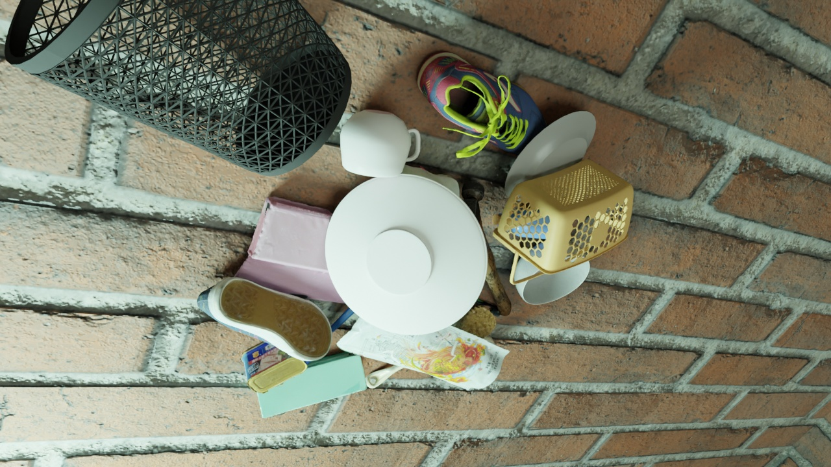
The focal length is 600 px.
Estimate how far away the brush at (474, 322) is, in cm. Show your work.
Edges: (367, 376), (495, 327)
Actual span parallel to the image plane: about 25.3 cm
Apparent span = sqrt((495 - 367)^2 + (376 - 327)^2) = 137 px
Depth = focal length * actual span / apparent span = 600 * 25.3 / 137 = 110.8 cm
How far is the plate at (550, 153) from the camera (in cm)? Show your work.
Edges: (507, 173), (595, 128)
Actual span parallel to the image plane: about 14.9 cm
Apparent span = sqrt((595 - 507)^2 + (173 - 128)^2) = 99 px
Depth = focal length * actual span / apparent span = 600 * 14.9 / 99 = 90.3 cm
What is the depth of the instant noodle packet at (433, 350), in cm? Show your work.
Edges: (336, 343), (505, 356)
Actual span parallel to the image plane: about 29.0 cm
Apparent span = sqrt((505 - 336)^2 + (356 - 343)^2) = 169 px
Depth = focal length * actual span / apparent span = 600 * 29.0 / 169 = 103.0 cm
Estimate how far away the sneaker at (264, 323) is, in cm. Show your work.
Edges: (203, 291), (329, 349)
Actual span parallel to the image plane: about 21.1 cm
Apparent span = sqrt((329 - 203)^2 + (349 - 291)^2) = 139 px
Depth = focal length * actual span / apparent span = 600 * 21.1 / 139 = 91.1 cm
